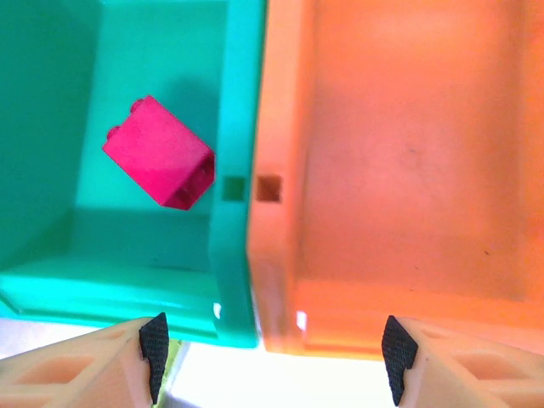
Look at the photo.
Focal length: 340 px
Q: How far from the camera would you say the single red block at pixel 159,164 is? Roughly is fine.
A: Approx. 0.14 m.
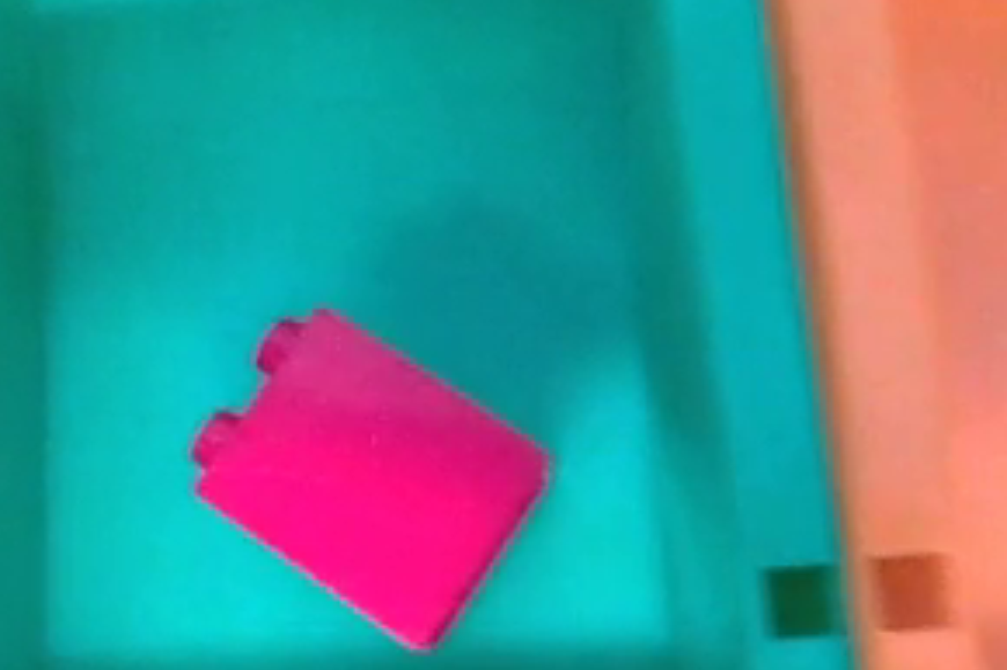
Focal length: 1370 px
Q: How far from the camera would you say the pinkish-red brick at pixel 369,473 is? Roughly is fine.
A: Approx. 0.18 m.
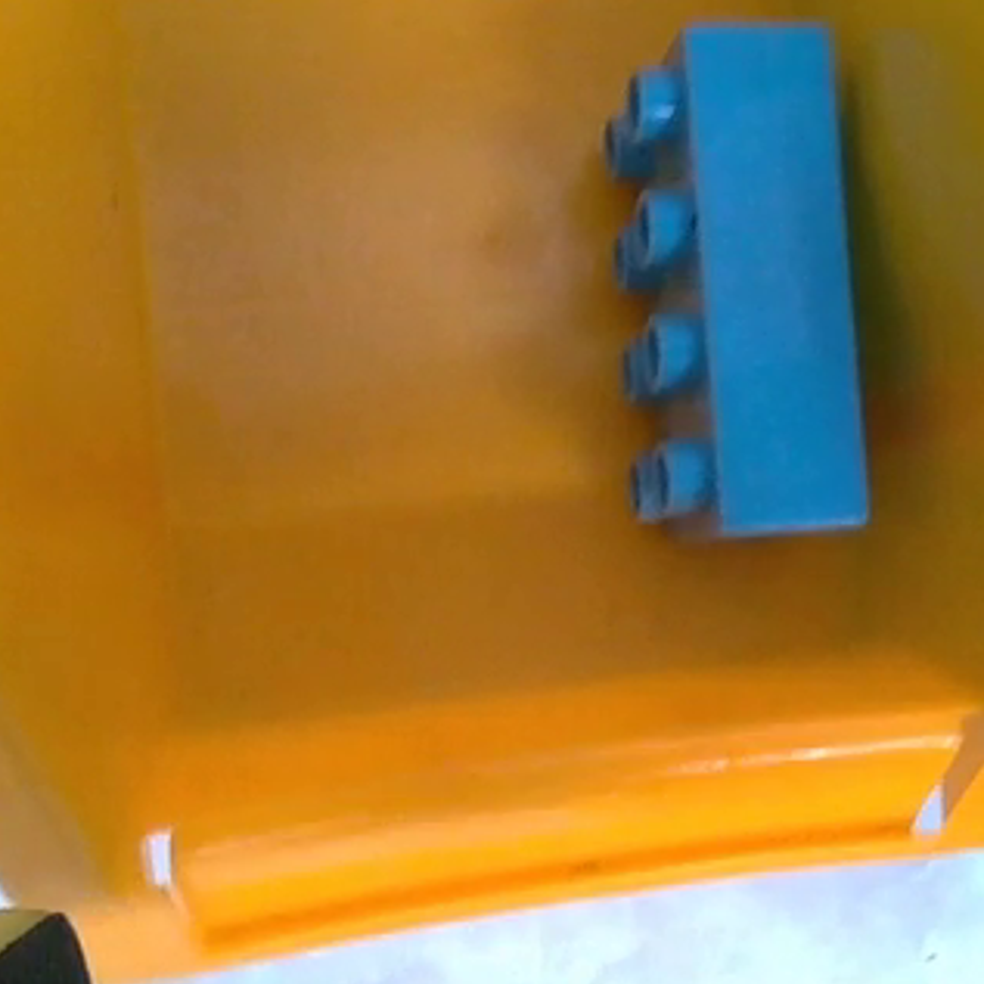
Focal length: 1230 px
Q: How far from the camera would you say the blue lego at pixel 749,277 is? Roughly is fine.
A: Approx. 0.15 m.
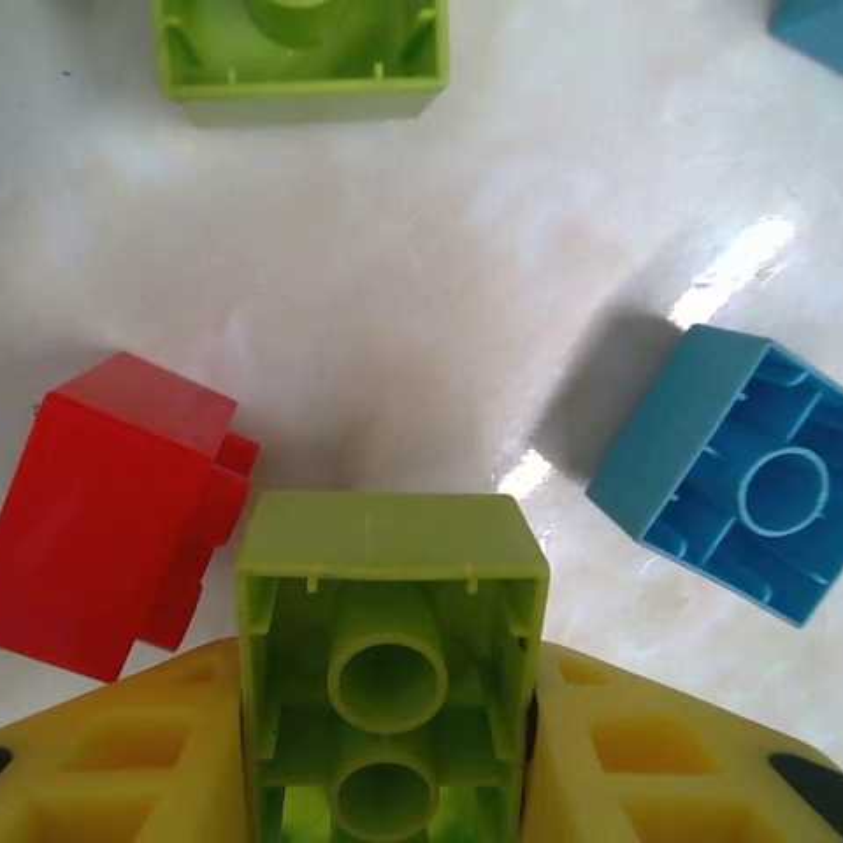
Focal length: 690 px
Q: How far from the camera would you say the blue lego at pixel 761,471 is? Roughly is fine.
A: Approx. 0.10 m.
